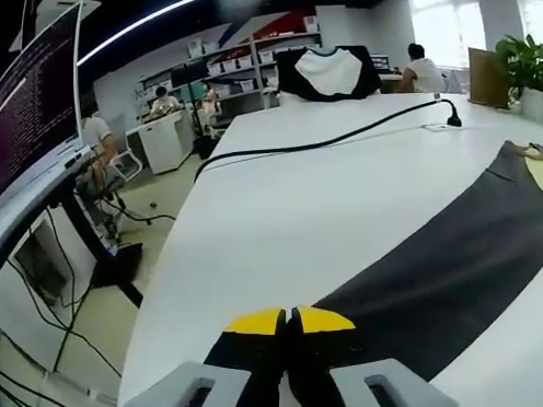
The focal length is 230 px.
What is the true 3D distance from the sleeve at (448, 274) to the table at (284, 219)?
14.9 cm
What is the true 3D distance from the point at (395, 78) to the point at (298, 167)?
294.4 cm
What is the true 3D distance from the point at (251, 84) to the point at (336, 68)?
403.5 cm
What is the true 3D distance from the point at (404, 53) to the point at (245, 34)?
328.3 cm
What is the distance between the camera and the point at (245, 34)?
397.3 cm
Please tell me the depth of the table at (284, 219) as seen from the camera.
21.5 cm
